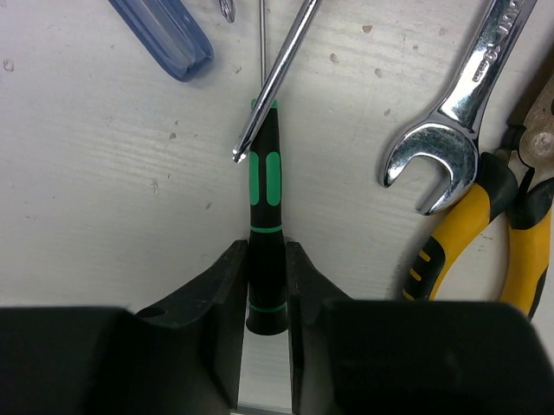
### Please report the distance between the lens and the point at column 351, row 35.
12.2 centimetres

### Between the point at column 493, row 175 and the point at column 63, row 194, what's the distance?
17.5 centimetres

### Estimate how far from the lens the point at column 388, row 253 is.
15.2 centimetres

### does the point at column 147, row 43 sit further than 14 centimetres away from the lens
no

